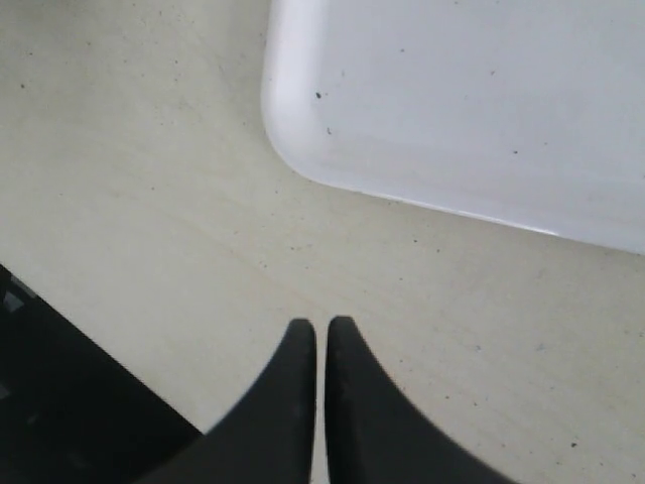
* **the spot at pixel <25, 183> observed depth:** 256 mm
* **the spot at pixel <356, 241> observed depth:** 194 mm
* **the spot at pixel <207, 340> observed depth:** 227 mm
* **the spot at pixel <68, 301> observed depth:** 256 mm
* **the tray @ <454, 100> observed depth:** 172 mm
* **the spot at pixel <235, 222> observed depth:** 213 mm
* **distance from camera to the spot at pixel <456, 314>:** 183 mm
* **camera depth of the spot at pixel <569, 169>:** 162 mm
